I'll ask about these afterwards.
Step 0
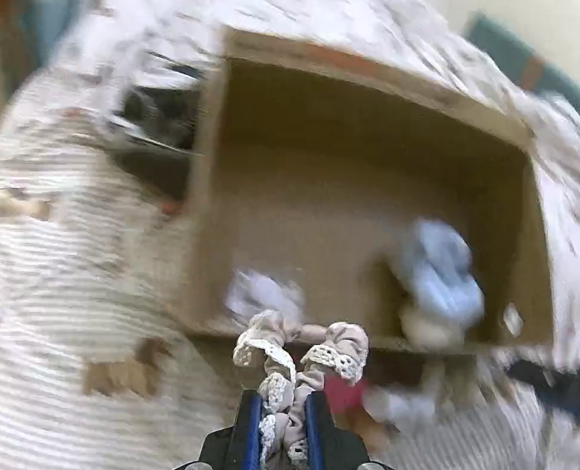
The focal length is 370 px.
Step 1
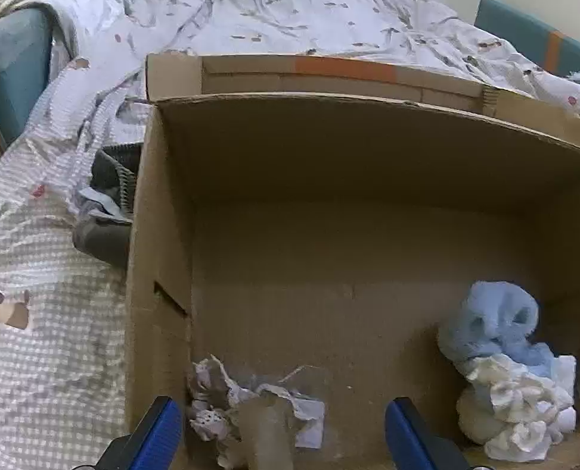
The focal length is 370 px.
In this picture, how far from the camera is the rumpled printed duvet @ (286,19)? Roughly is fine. around 956 millimeters
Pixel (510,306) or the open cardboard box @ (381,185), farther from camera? the open cardboard box @ (381,185)
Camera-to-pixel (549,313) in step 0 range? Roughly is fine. around 243 millimeters
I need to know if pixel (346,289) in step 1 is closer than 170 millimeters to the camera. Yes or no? no
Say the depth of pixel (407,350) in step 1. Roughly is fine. around 221 millimeters
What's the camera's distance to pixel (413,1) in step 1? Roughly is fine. around 1125 millimeters
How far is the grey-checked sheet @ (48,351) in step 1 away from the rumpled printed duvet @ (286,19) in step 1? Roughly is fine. around 1049 millimeters
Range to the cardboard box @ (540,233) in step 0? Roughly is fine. around 266 millimeters
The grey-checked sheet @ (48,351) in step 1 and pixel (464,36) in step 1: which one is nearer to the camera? the grey-checked sheet @ (48,351) in step 1
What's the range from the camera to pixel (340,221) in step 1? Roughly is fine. around 255 millimeters
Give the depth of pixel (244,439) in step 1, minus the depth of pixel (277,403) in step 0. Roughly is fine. 57 millimeters
